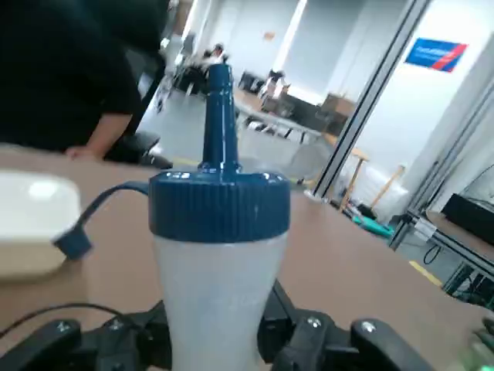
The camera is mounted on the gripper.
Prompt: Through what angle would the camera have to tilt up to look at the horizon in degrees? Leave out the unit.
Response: 20

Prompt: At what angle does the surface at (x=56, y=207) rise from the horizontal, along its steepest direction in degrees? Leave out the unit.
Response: 2

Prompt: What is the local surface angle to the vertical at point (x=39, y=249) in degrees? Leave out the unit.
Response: 6

